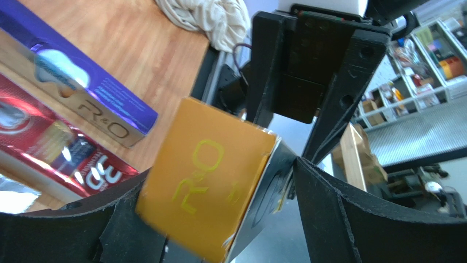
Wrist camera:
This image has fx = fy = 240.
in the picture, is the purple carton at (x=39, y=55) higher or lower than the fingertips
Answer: Higher
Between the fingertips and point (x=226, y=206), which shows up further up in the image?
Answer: The fingertips
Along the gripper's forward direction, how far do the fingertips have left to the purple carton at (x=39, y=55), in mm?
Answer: Approx. 123 mm
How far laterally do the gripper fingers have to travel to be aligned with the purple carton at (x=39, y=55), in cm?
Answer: Left 19.4 cm
